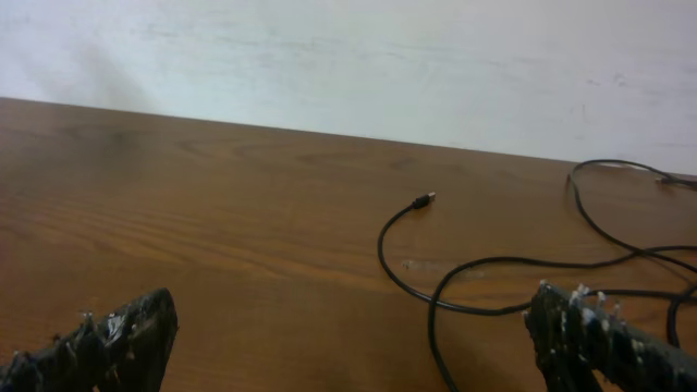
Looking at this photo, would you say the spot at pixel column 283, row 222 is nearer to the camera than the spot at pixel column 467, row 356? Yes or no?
No
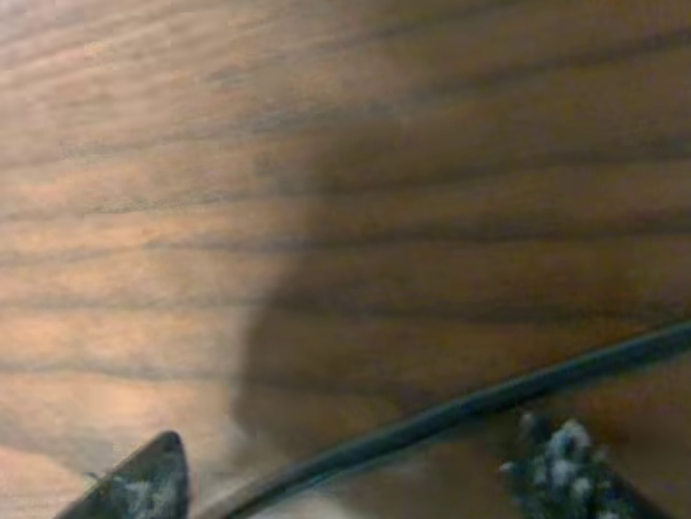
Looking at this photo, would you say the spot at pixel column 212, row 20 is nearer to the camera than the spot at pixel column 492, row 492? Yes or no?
No
